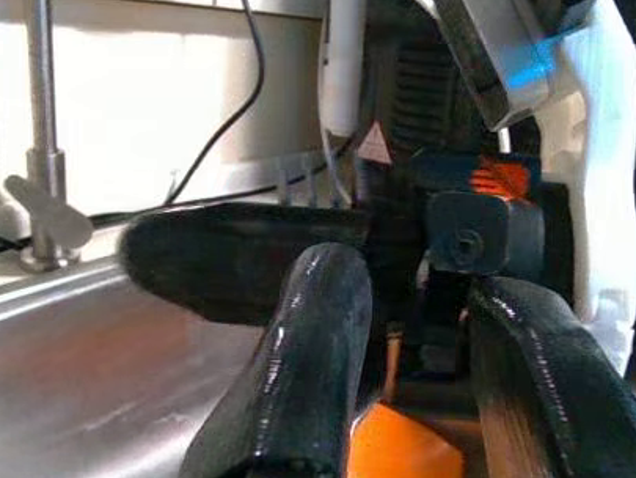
When pixel (548, 357) and the faucet near (40, 104) are compared by distance to the camera, the closer is pixel (548, 357).
Checking pixel (489, 172) against pixel (192, 222), the farther from the camera turns out to be pixel (192, 222).
The depth at pixel (209, 123) is 70.7 cm.
Measured from the camera, pixel (93, 112) is 58.5 cm away.
Comparing how far pixel (170, 197) and pixel (581, 36) are from the camera, the nearer is pixel (581, 36).
